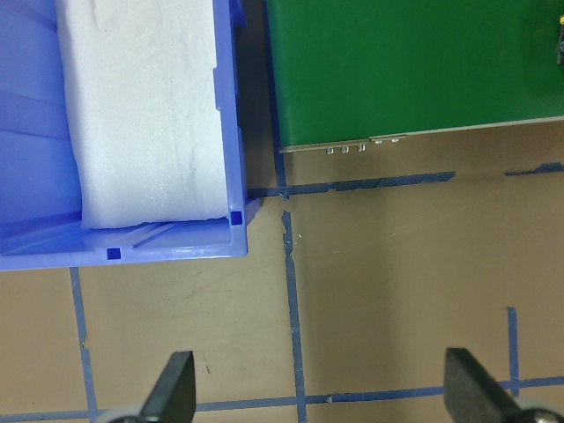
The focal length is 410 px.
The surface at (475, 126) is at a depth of 36 cm.
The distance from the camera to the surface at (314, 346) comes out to 46 cm.
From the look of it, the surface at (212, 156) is 40 cm from the camera.
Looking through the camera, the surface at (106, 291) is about 45 cm away.
